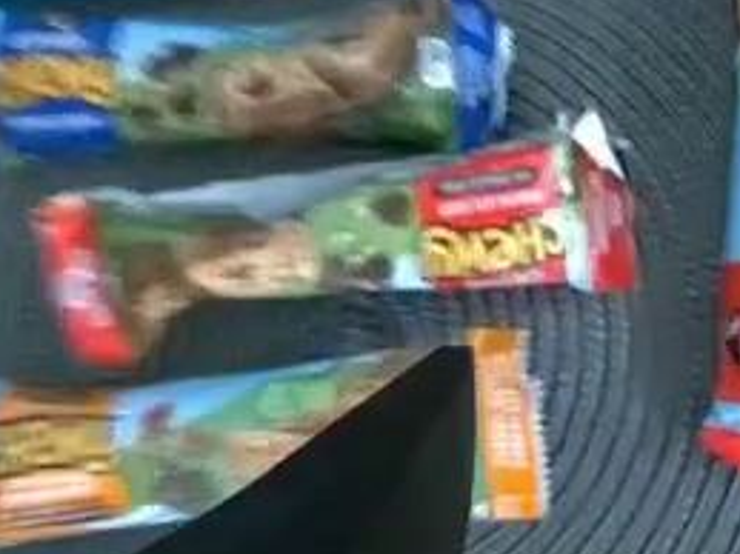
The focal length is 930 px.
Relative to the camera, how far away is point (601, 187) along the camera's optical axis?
0.645ft

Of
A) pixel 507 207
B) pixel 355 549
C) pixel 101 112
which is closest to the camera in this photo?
pixel 355 549

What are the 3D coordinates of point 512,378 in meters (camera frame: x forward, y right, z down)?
(0.198, 0.031, 0.022)

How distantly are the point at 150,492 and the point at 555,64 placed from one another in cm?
13.4

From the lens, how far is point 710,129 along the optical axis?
0.690 ft

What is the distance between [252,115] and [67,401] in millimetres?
74

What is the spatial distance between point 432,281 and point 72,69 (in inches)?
3.92

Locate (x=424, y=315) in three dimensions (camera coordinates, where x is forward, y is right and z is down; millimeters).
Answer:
(218, 13, 9)

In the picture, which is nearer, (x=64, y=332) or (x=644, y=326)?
(x=644, y=326)

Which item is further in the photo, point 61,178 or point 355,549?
point 61,178

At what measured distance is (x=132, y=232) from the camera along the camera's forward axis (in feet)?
0.700

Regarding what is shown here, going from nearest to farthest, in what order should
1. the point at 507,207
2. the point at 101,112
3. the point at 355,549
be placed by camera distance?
the point at 355,549 → the point at 507,207 → the point at 101,112

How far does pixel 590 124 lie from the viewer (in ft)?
0.645

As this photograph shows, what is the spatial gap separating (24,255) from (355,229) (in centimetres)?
9.1

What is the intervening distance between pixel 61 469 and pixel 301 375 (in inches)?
2.14

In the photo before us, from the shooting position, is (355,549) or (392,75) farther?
(392,75)

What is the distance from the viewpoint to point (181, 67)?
22.3 cm

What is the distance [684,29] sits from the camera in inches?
8.48

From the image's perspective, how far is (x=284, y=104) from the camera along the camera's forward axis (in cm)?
21.7

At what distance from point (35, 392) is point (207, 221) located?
0.178 feet

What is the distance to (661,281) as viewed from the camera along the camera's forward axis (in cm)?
20.8

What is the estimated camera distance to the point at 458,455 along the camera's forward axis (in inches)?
3.65

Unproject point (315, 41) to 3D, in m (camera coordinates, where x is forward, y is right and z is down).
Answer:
(0.216, -0.012, -0.054)
